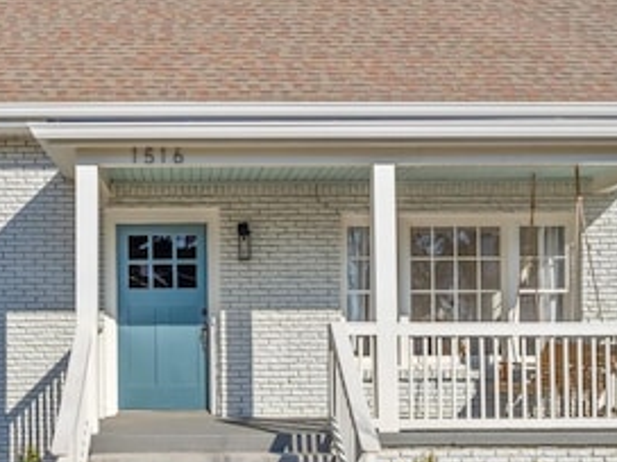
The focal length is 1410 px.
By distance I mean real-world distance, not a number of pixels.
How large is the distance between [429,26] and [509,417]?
179 inches

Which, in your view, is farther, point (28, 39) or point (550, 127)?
point (28, 39)

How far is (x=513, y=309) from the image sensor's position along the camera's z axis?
46.5 feet

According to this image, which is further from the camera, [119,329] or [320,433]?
[119,329]

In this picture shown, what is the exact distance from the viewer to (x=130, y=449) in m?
11.2

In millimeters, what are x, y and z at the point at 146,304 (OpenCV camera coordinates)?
(-1604, 730, 13876)

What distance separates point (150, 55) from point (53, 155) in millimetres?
2469

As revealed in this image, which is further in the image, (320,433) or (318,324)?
(318,324)

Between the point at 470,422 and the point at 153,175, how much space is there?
145 inches

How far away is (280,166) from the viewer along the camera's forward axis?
38.9 ft

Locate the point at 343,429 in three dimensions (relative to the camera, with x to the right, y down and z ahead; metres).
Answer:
(0.26, 1.50, 10.80)

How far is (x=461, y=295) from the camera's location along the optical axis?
14234mm

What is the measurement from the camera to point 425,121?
11.6 meters

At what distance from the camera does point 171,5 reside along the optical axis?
1468cm

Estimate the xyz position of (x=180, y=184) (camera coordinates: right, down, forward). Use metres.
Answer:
(-1.24, -0.45, 13.61)

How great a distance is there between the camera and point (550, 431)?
11.8 metres

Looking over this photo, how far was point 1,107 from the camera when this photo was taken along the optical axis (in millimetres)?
12532

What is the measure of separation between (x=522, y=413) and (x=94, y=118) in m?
4.52

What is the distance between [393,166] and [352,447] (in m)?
2.56

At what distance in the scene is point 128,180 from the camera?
43.9 feet

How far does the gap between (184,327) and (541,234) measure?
366cm
